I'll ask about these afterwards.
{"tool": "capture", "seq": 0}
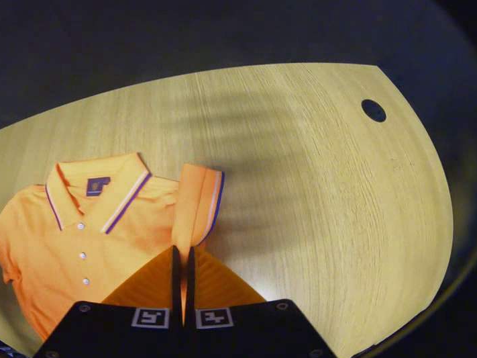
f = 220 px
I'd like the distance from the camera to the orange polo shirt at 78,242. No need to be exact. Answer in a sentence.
The photo places the orange polo shirt at 78,242 at a depth of 8 in.
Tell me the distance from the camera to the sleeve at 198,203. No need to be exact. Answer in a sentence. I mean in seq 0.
The camera sees the sleeve at 198,203 at a depth of 6 in.
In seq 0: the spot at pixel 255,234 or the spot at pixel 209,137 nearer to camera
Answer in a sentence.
The nearer to the camera, of the spot at pixel 255,234 and the spot at pixel 209,137, is the spot at pixel 255,234.
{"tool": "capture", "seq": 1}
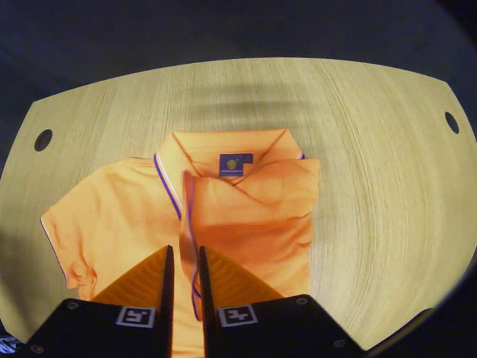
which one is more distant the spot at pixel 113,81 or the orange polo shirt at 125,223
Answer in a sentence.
Of the spot at pixel 113,81 and the orange polo shirt at 125,223, the one farther from the camera is the spot at pixel 113,81.
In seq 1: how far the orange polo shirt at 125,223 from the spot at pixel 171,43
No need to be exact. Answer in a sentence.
The spot at pixel 171,43 lies at a distance from the orange polo shirt at 125,223 of about 13 in.
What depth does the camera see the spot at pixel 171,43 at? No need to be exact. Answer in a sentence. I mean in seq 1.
Relative to the camera, the spot at pixel 171,43 sits at a depth of 11 in.
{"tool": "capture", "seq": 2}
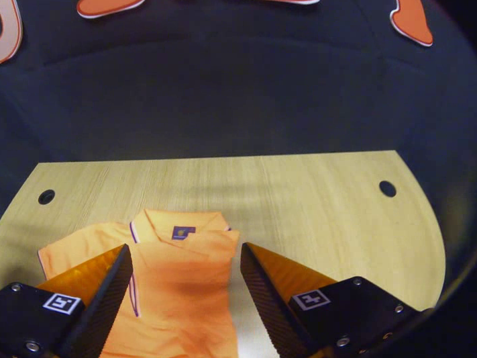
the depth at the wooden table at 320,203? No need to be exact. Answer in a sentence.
The wooden table at 320,203 has a depth from the camera of 16 in.
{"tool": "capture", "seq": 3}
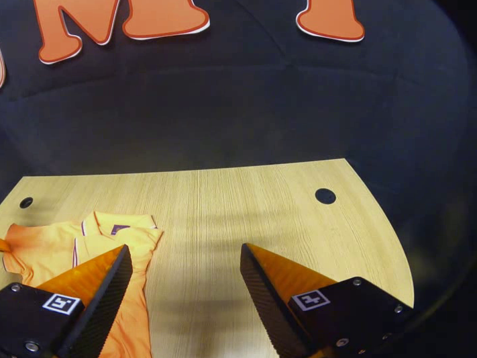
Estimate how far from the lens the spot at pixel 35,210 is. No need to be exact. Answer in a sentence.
The estimated depth of the spot at pixel 35,210 from the camera is 16 in.
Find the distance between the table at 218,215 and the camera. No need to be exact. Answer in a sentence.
The table at 218,215 is at a depth of 17 in.
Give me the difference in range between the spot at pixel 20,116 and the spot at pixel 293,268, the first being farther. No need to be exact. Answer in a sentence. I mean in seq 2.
The distance from the camera to the spot at pixel 20,116 exceeds that to the spot at pixel 293,268 by 7 in.
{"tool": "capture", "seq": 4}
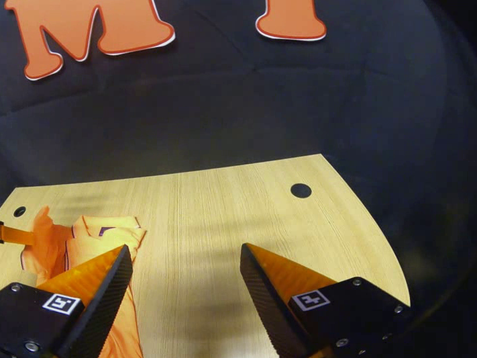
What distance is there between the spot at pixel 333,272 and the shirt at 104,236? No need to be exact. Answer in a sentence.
A string stretched from the spot at pixel 333,272 to the shirt at 104,236 would measure 18 in.
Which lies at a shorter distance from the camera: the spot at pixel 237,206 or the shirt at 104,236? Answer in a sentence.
Of the spot at pixel 237,206 and the shirt at 104,236, the shallower in depth is the shirt at 104,236.
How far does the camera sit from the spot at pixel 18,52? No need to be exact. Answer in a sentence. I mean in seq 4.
The estimated depth of the spot at pixel 18,52 from the camera is 8 in.
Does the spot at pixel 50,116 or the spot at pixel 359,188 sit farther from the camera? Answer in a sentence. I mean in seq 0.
Between the spot at pixel 50,116 and the spot at pixel 359,188, the object deeper in the scene is the spot at pixel 50,116.
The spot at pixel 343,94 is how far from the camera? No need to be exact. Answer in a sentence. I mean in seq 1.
The depth at the spot at pixel 343,94 is 11 in.
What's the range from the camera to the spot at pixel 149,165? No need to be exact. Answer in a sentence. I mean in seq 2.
Looking through the camera, the spot at pixel 149,165 is about 19 in away.
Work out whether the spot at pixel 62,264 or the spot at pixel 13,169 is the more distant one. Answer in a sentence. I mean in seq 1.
In terms of distance to the camera, between the spot at pixel 62,264 and the spot at pixel 13,169 the larger belongs to the spot at pixel 13,169.
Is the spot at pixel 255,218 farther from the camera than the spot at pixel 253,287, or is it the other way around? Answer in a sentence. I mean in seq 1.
Of the pair the spot at pixel 255,218 and the spot at pixel 253,287, the one farther out is the spot at pixel 255,218.
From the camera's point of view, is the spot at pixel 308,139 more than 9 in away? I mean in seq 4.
Yep.
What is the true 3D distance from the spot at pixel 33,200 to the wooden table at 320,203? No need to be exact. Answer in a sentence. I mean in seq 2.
Going straight from the spot at pixel 33,200 to the wooden table at 320,203 covers 27 in.
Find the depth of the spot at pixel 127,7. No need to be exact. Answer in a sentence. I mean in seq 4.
The z-distance from the camera to the spot at pixel 127,7 is 9 in.
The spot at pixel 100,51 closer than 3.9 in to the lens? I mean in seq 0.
Nope.
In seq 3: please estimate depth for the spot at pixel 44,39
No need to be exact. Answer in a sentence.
The camera is separated from the spot at pixel 44,39 by 8 in.
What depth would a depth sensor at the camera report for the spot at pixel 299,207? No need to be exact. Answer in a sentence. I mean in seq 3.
The photo places the spot at pixel 299,207 at a depth of 18 in.
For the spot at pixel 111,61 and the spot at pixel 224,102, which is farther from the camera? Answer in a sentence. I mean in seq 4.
Out of the spot at pixel 111,61 and the spot at pixel 224,102, the one further from the camera is the spot at pixel 224,102.
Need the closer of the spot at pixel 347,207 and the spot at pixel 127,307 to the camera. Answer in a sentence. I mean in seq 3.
Depth-wise, of the spot at pixel 347,207 and the spot at pixel 127,307, the nearer is the spot at pixel 127,307.
